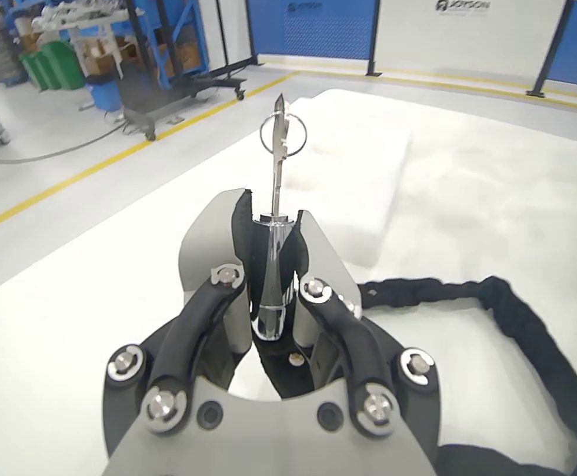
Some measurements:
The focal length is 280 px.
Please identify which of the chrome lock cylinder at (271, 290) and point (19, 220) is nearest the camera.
The chrome lock cylinder at (271, 290)

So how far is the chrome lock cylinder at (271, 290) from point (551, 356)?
225mm

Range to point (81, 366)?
215mm

